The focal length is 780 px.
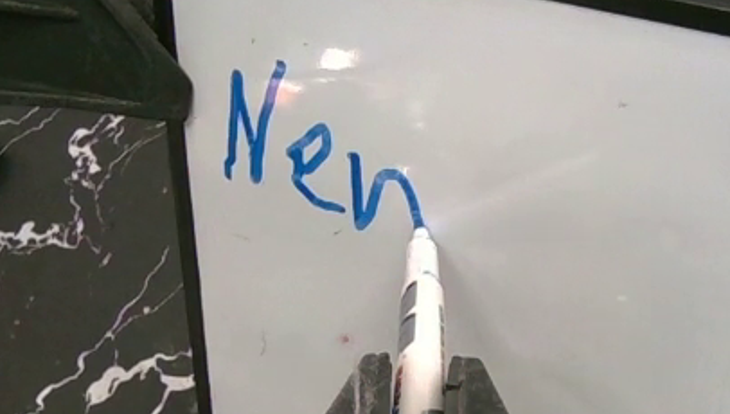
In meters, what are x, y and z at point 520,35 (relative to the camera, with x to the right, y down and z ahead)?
(0.034, -0.037, 0.171)

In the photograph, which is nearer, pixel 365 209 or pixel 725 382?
pixel 725 382

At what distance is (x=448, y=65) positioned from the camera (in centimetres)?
18.2

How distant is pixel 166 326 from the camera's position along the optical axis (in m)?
0.367

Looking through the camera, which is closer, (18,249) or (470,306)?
(470,306)

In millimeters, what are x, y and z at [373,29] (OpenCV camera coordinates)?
(3, -41, 188)

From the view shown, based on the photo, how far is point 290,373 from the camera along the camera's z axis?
0.821 feet

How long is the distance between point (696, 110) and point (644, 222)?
0.029 meters

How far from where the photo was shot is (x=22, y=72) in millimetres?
210

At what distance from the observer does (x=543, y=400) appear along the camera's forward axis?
8.25 inches

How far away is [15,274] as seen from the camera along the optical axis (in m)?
0.401

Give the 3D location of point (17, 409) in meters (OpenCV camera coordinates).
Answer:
(-0.155, 0.092, 0.365)

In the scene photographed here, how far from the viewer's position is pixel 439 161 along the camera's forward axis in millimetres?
193

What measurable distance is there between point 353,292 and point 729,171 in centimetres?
10.8

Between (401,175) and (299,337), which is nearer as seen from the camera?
(401,175)

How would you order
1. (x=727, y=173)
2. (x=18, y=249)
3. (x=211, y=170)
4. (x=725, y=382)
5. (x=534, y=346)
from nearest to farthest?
(x=727, y=173), (x=725, y=382), (x=534, y=346), (x=211, y=170), (x=18, y=249)

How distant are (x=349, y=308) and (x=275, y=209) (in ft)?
0.115

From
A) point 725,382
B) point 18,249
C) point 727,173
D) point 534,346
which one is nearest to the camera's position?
point 727,173

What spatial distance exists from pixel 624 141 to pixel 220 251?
127 millimetres

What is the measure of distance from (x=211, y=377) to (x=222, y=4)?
0.415 feet

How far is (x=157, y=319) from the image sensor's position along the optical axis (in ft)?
1.213

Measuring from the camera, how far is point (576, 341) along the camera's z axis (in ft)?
0.644

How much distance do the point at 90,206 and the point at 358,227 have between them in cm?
23.9
